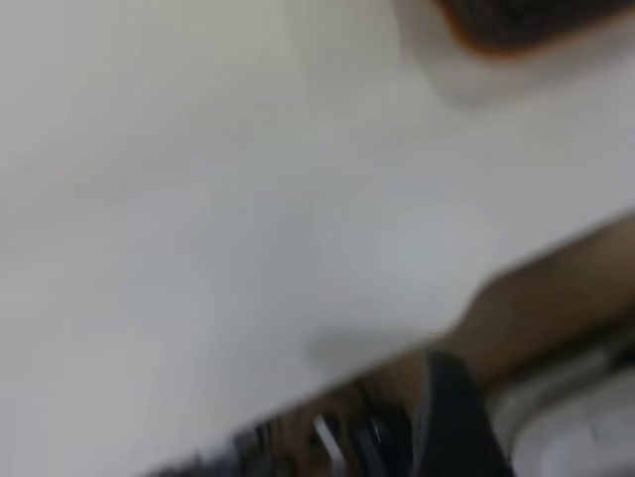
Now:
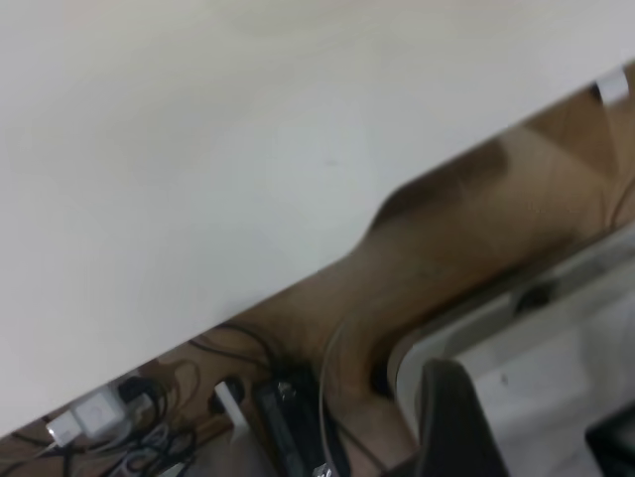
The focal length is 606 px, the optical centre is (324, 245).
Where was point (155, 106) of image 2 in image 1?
[292, 202]
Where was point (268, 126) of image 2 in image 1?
[381, 218]
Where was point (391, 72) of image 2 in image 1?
[485, 175]
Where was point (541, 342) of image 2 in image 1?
[634, 401]
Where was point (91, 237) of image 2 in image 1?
[240, 304]
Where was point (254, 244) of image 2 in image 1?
[367, 315]
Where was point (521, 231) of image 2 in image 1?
[620, 284]
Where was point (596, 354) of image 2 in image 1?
out of view
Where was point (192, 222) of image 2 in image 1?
[318, 294]
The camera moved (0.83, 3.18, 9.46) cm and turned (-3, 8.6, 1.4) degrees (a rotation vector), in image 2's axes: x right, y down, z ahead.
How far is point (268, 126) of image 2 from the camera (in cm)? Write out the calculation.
Same point in image 1: (381, 218)
Lens distortion: small
Corrected for the turn = (381, 218) rotated by (3, -8.6, -1.4) degrees = (289, 186)
Disparity in y = 186 − 126 = 60 px
Pixels from centre = 186 − 245 = -59 px
Depth = (focal length × move down − pixels from centre × move ahead) / disparity = (606 × 3.18 − (-59) × 9.46) / 60 = (1927.08 − (-558.14)) / 60 = 2485.22 / 60 = 41.4 cm
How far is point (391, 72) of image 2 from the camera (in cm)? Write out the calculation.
Same point in image 1: (485, 175)
Lens distortion: small
Corrected for the turn = (485, 175) rotated by (3, -8.6, -1.4) degrees = (389, 142)
Disparity in y = 142 − 72 = 70 px
Pixels from centre = 142 − 245 = -103 px
Depth = (focal length × move down − pixels from centre × move ahead) / disparity = (606 × 3.18 − (-103) × 9.46) / 70 = (1927.08 − (-974.38)) / 70 = 2901.46 / 70 = 41.4 cm
